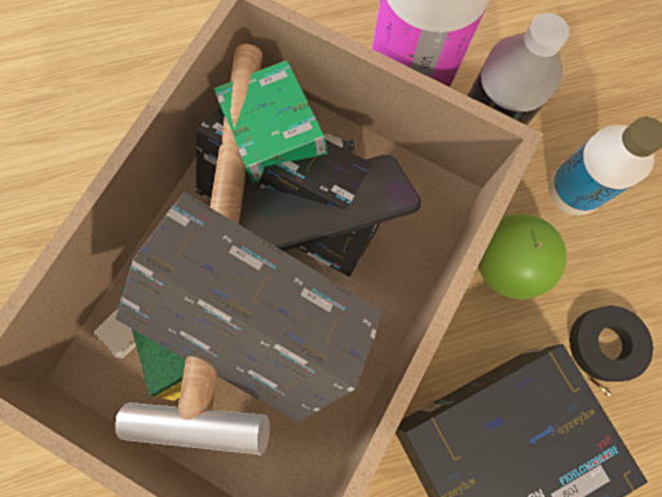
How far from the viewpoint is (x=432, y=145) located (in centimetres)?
54.4

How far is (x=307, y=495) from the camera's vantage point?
495 mm

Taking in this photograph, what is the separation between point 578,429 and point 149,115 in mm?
429

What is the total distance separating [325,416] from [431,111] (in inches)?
11.54

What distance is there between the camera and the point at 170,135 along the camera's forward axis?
0.493 meters

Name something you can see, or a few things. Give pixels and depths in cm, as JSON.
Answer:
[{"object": "box", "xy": [273, 121], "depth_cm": 46.5}, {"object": "bottle", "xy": [523, 70], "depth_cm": 45.0}, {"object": "phone", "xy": [326, 220], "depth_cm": 44.7}]

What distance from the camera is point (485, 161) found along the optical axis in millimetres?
520

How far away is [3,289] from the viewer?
0.534 m

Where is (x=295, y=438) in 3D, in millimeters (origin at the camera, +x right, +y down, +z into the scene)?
(-33, 174, 506)

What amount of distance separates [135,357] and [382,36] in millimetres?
373

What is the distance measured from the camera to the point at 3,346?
0.416 metres

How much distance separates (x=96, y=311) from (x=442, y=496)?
1.160 feet

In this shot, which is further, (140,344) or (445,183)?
(445,183)

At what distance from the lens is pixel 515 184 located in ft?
1.468

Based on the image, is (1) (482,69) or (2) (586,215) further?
(2) (586,215)

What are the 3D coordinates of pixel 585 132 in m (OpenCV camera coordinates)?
(0.271, -0.124, 0.593)

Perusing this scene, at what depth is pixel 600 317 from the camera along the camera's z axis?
526 mm
